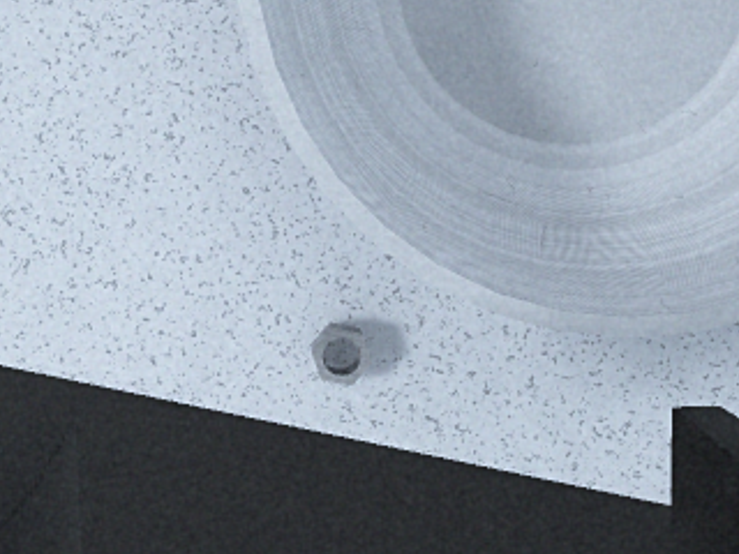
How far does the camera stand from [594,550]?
1.159 m

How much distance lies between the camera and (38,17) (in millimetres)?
177

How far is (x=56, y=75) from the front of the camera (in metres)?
0.179

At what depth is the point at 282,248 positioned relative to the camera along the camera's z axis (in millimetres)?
189

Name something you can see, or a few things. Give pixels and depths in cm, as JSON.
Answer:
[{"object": "nut", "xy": [347, 372], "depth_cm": 18.9}]

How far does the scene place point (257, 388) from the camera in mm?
192
